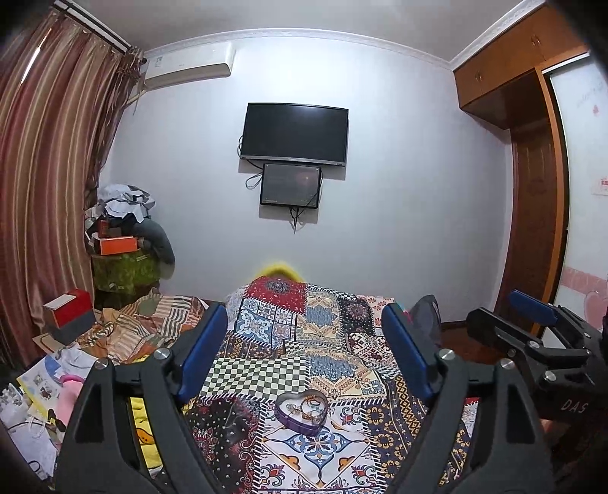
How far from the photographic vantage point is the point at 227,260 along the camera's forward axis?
1682 millimetres

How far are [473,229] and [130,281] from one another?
106.70 inches

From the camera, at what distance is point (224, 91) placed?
1475 millimetres

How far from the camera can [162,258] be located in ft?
5.181

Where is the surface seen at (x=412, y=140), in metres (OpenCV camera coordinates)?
(0.833, -0.810, 1.542)

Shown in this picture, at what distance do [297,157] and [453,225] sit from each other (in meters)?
1.353

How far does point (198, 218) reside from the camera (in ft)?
5.337

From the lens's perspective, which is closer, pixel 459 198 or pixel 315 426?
pixel 315 426

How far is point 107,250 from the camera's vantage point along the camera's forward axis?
43.83 inches

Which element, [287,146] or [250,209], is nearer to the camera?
[287,146]

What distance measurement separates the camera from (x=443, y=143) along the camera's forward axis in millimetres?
1541

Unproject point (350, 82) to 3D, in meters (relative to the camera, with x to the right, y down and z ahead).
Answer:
(0.357, -1.264, 1.468)

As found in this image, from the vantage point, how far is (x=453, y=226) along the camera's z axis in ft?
5.390

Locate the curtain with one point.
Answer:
(49, 160)

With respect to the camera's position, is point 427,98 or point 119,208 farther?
point 427,98

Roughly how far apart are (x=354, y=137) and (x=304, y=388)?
1.597 m

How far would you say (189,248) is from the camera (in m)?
1.661

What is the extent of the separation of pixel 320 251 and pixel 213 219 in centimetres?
82.5
